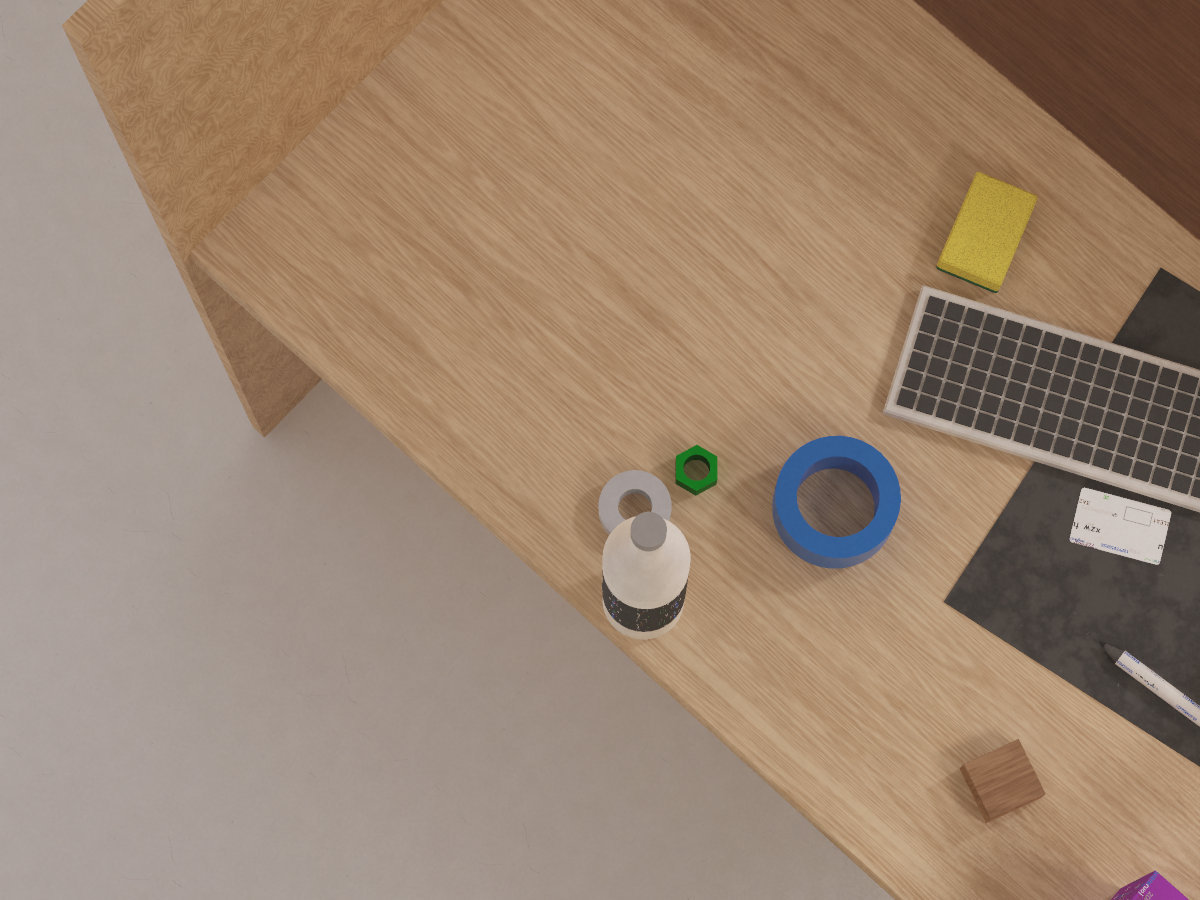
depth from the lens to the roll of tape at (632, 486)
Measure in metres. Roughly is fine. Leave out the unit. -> 2.6
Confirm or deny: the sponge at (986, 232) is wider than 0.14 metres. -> nope
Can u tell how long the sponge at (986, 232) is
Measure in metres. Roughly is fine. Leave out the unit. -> 0.1
